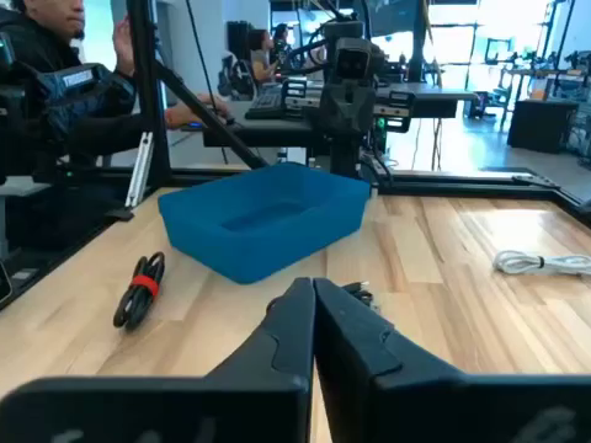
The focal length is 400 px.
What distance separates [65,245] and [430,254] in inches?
20.58

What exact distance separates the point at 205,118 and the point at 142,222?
0.759 feet

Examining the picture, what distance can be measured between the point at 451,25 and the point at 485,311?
4.456 metres

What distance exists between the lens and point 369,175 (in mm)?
773

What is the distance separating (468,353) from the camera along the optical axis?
35.4cm

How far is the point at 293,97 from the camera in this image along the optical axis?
1.847 ft

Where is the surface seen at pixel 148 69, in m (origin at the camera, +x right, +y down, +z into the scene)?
(-0.260, -0.268, 0.692)

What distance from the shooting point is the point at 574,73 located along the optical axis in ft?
13.087

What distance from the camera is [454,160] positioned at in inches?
151.87

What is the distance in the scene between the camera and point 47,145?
0.798 meters

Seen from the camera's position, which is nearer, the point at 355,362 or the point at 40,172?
the point at 355,362

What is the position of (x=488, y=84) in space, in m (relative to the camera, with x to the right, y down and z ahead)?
(2.039, -1.456, 4.308)

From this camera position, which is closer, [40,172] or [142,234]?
[142,234]

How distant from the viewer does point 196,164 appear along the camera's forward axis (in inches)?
35.23

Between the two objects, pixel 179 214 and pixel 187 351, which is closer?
pixel 187 351

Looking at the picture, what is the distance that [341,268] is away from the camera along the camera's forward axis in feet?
1.614

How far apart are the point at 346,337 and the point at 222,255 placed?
0.393m

